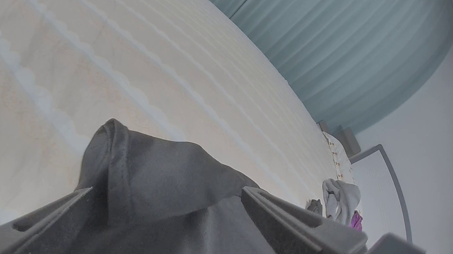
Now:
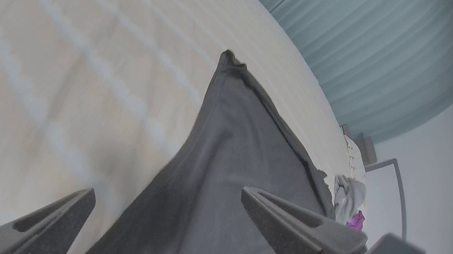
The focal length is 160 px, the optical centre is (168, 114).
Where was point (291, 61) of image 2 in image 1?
[255, 63]
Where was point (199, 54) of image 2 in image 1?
[97, 65]
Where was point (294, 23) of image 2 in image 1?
[255, 26]
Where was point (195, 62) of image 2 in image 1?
[85, 76]
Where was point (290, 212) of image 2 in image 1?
on the gripper
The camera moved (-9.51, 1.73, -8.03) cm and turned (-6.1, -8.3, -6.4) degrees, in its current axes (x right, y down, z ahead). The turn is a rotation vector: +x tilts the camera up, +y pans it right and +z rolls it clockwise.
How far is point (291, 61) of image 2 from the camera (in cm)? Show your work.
Match in image 1: (255, 63)
Lens distortion: too large to triangulate
Depth ≈ 57.3 cm
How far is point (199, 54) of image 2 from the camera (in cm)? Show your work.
Match in image 1: (97, 65)
Lens distortion: too large to triangulate
Depth ≈ 24.1 cm
